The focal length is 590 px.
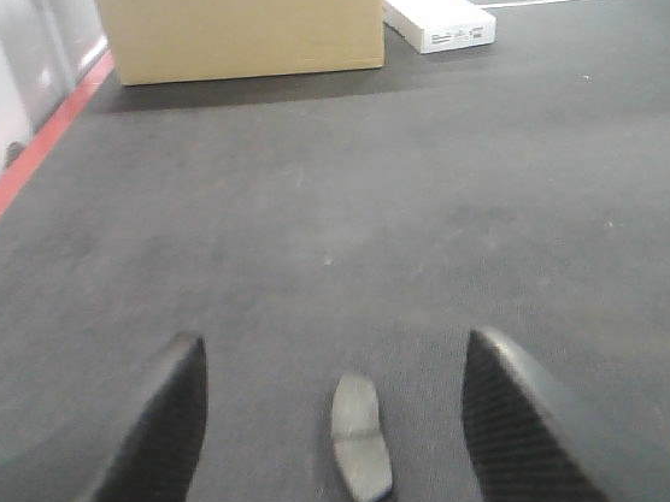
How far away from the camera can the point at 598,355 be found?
17.39 inches

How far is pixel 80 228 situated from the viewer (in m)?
0.645

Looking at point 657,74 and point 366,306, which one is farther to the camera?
point 657,74

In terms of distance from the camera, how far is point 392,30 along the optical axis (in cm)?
116.9

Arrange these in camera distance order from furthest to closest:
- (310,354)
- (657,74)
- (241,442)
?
(657,74), (310,354), (241,442)

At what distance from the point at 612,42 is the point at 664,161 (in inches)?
17.62

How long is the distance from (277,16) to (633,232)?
646 mm

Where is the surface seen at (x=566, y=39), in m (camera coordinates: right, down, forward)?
(0.414, -0.379, 1.053)

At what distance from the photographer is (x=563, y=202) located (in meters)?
0.612

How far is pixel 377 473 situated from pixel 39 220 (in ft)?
1.608

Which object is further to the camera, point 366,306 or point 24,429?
point 366,306

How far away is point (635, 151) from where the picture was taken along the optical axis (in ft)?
2.269

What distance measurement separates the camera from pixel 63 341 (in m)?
0.500

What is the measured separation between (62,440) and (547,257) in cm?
51.4

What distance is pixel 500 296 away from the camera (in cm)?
50.2

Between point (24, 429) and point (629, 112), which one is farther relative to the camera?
point (629, 112)

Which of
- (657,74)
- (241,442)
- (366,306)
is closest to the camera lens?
(241,442)

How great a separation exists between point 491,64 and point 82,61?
29.79 inches

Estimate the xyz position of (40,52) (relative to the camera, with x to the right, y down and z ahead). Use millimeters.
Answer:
(-486, -329, 981)

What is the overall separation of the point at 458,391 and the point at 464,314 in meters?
0.080

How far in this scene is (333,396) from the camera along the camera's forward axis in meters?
0.430

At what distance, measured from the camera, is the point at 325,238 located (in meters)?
0.593

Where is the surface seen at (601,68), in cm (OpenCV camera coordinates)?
(41.5, -28.5, 92.0)
